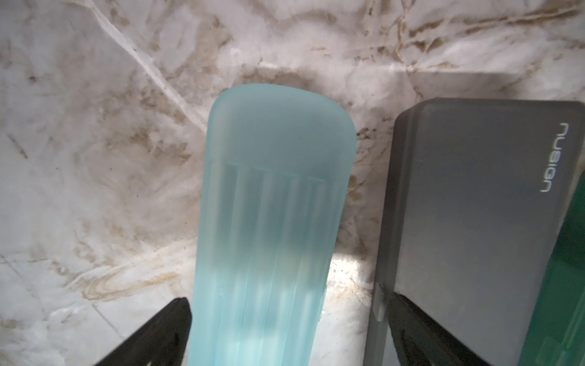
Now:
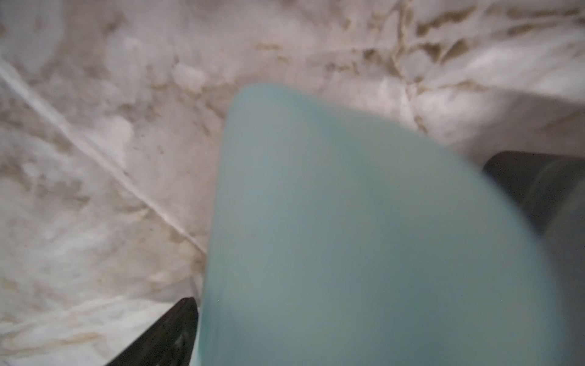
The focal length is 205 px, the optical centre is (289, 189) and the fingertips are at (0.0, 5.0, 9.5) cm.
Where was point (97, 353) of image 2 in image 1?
[171, 293]
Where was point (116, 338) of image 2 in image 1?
[189, 277]
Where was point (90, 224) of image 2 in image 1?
[187, 175]
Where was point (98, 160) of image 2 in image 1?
[201, 127]
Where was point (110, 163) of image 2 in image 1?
[208, 128]
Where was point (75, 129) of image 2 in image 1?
[190, 107]
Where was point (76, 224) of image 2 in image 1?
[177, 176]
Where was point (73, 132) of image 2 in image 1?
[188, 108]
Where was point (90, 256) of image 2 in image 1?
[182, 202]
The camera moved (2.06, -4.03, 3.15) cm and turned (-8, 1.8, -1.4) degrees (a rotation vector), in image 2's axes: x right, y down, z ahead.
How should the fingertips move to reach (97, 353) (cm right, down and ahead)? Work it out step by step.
Same point in image 1: (171, 293)
Lens distortion: small
Corrected for the turn = (171, 293) rotated by (8, -1.8, 1.4) degrees = (167, 258)
Parallax in y = 258 - 353 = -95 px
Pixels from centre = 258 - 189 = 69 px
Depth = (focal length · move down - pixels from centre · move ahead) / parallax = (205 · (-4.03) - 69 · 3.15) / (-95) = (-826.15 - 217.35) / (-95) = -1043.5 / (-95) = 11.0 cm
Right of the camera ≈ -10.4 cm
Down from the camera ≈ 8.3 cm
From the fingertips = (right, down, depth) - fingertips = (-10.4, 8.3, 11.0) - (0.0, 5.0, 9.5) = (-10.4, 3.3, 1.5) cm
Is that point where the fingertips would close? no
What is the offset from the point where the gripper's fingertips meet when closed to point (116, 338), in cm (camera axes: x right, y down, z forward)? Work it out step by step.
Same point in image 1: (189, 277)
Lens distortion: small
Corrected for the turn = (189, 277) rotated by (8, -1.8, 1.4) degrees = (184, 243)
Parallax in y = 243 - 338 = -95 px
Pixels from centre = 243 - 189 = 54 px
Depth = (focal length · move down - pixels from centre · move ahead) / parallax = (205 · (-4.03) - 54 · 3.15) / (-95) = (-826.15 - 170.1) / (-95) = -996.25 / (-95) = 10.5 cm
Right of the camera ≈ -8.9 cm
Down from the camera ≈ 7.1 cm
From the fingertips = (right, down, depth) - fingertips = (-8.9, 7.1, 10.5) - (0.0, 5.0, 9.5) = (-8.9, 2.1, 1.0) cm
Is that point where the fingertips would close? no
